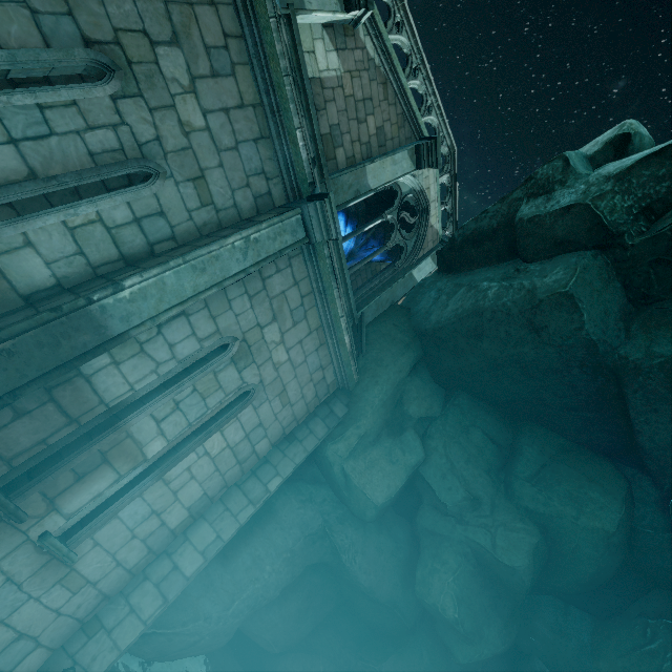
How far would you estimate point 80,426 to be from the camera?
3.89 meters

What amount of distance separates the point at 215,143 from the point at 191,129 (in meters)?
0.33

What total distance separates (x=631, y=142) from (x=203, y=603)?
11.6 m

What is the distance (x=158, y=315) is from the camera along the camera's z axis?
3738mm

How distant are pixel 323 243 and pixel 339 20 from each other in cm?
453

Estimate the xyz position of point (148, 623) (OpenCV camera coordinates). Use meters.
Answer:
(-2.58, 3.95, 4.62)

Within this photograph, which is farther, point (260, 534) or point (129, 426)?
point (260, 534)

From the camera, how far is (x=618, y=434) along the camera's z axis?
6504mm

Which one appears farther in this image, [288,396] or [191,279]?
[288,396]

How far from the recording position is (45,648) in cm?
410

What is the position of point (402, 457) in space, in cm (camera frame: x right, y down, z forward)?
(139, 252, 699)

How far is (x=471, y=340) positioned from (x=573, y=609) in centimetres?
675

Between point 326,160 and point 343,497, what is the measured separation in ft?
23.1

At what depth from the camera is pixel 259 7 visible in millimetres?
4254

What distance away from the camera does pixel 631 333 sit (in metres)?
5.09

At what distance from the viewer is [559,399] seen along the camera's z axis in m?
6.56

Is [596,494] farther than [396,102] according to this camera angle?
No

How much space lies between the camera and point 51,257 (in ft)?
11.1

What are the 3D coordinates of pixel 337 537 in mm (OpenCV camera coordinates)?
(33, 4170, 6969)

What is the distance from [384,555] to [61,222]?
818 centimetres

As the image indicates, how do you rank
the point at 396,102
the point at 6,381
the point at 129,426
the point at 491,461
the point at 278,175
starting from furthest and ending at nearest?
the point at 396,102
the point at 491,461
the point at 278,175
the point at 129,426
the point at 6,381

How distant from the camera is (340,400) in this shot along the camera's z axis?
24.1ft

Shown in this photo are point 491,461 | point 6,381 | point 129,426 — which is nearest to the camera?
point 6,381
